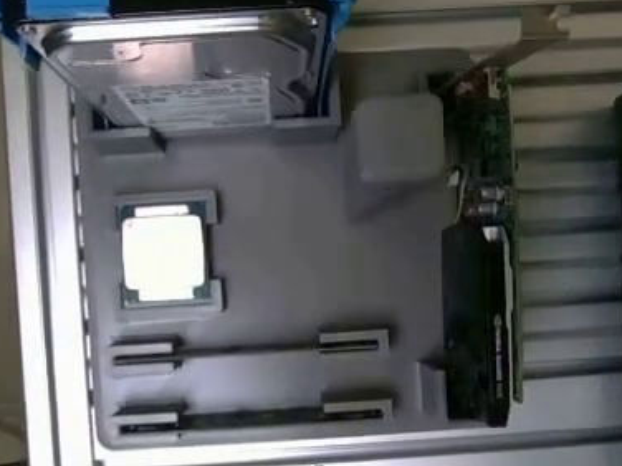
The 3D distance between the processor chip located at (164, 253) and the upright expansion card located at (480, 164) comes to 0.161 m.
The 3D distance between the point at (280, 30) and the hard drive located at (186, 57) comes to 0.036 m.
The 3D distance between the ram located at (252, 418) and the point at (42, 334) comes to 0.126 m.
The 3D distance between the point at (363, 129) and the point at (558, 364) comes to 0.215 m.
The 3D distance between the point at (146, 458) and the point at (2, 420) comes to 0.955 m.
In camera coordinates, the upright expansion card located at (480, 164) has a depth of 0.297 m.
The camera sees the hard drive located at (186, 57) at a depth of 0.232 m.
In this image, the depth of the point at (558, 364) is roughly 0.363 m.
